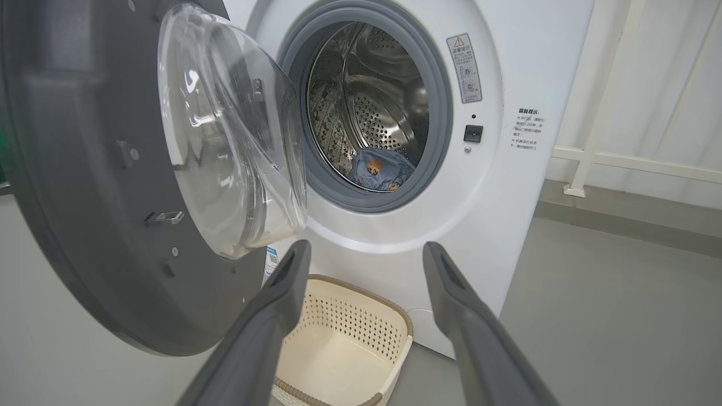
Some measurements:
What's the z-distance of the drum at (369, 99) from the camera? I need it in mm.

742 mm

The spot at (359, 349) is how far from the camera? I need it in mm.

574 mm

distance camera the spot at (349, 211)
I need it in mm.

530 mm

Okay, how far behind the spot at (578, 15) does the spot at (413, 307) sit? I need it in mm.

263 mm

